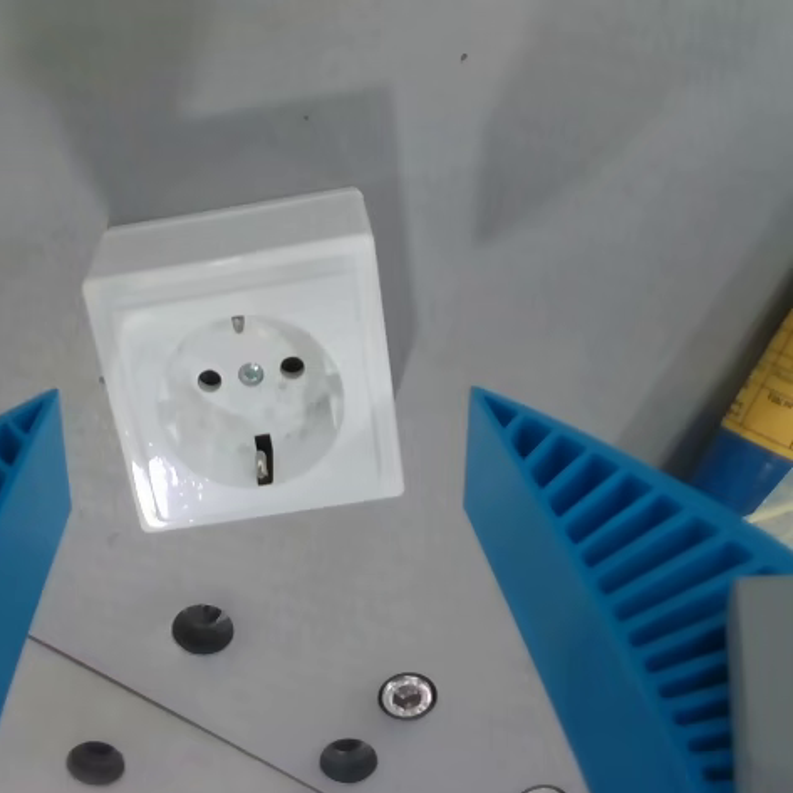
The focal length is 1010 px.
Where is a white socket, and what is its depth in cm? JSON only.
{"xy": [235, 317], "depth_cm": 21.8}
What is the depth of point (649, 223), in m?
0.248
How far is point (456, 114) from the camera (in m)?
0.238
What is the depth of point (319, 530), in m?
0.285
